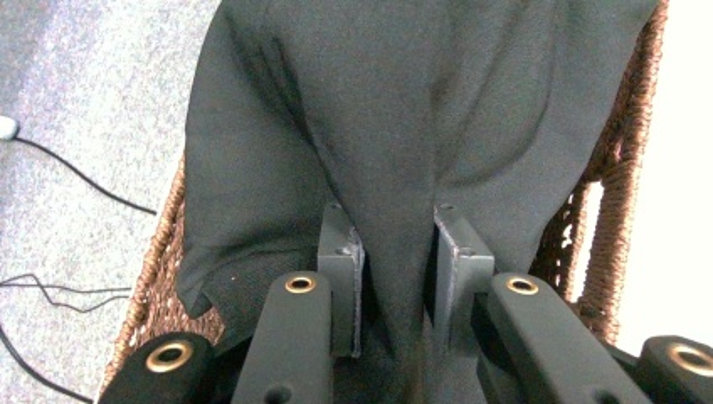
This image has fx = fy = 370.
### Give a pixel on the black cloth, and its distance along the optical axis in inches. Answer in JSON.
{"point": [379, 108], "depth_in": 3}

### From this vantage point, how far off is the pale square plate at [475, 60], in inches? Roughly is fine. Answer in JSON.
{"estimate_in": null}

